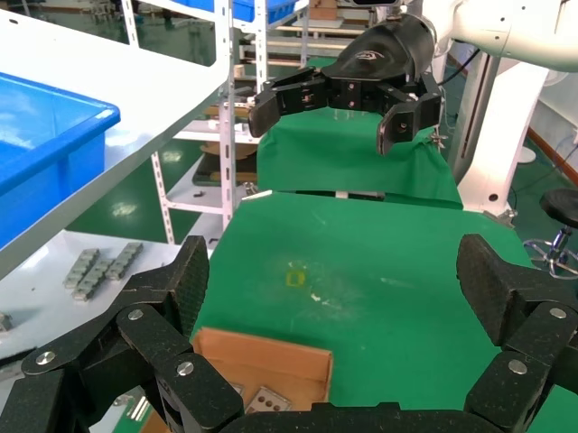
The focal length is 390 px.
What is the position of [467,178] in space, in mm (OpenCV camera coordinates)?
(920, -198, 1987)

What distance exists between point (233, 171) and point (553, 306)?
0.776m

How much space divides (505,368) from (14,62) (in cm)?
70.9

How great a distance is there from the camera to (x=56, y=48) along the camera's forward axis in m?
0.639

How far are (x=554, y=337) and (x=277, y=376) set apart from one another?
1.519 feet

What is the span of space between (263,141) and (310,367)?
1054 mm

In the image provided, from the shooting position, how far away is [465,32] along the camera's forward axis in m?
0.534

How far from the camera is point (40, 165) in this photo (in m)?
0.293

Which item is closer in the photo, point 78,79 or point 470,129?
point 78,79

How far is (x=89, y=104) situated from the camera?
1.244 ft

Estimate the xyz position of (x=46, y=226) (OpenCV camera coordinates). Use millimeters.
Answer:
(-194, 8, 321)

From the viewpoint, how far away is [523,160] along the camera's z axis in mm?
3448

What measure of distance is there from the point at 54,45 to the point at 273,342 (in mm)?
581

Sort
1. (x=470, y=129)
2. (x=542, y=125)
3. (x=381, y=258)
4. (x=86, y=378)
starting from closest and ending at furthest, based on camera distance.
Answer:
1. (x=86, y=378)
2. (x=381, y=258)
3. (x=470, y=129)
4. (x=542, y=125)

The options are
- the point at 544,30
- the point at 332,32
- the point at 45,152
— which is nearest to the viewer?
the point at 45,152

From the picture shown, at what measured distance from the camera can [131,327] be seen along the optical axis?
102 mm

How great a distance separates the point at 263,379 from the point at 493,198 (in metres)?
1.860

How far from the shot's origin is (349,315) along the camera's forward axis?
2.042 feet

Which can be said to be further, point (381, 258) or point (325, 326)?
point (381, 258)

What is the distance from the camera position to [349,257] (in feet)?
2.437

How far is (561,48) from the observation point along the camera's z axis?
50.2cm

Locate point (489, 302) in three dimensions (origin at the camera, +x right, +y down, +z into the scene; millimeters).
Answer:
(66, 28, 126)
